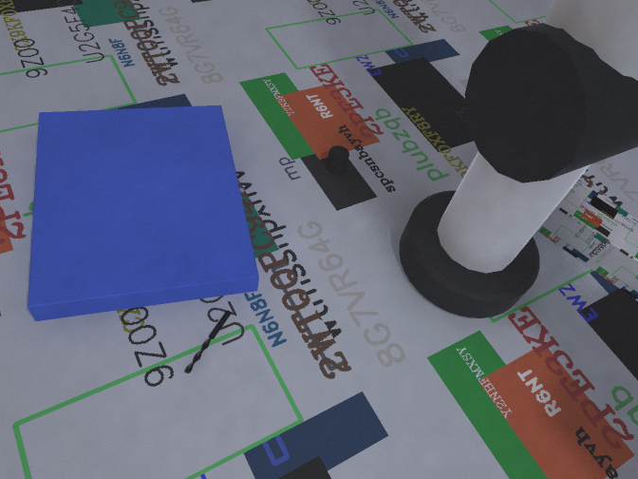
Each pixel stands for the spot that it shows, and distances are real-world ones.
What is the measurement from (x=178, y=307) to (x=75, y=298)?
2.76 inches

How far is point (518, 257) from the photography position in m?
0.430

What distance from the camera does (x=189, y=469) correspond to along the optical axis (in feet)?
1.083

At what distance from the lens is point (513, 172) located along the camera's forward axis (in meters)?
0.316

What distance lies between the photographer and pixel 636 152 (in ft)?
1.955

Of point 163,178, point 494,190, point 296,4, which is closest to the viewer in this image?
point 494,190

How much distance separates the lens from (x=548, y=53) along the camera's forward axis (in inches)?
10.68

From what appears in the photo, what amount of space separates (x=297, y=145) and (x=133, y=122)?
0.496 feet

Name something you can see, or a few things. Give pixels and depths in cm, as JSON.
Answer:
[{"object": "cap", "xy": [337, 160], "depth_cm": 48.4}, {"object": "box", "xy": [619, 247], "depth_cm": 45.2}]

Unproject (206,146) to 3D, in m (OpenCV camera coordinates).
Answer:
(-0.099, -0.081, 0.464)

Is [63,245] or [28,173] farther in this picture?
[28,173]

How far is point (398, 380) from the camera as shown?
38.8 cm

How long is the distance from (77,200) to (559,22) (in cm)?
34.9

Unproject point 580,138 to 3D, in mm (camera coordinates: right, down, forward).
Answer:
(133, -51, 270)

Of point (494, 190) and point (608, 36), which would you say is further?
point (494, 190)

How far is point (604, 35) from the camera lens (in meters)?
0.261

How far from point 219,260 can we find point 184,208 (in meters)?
0.057

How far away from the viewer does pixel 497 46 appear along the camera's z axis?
0.298m
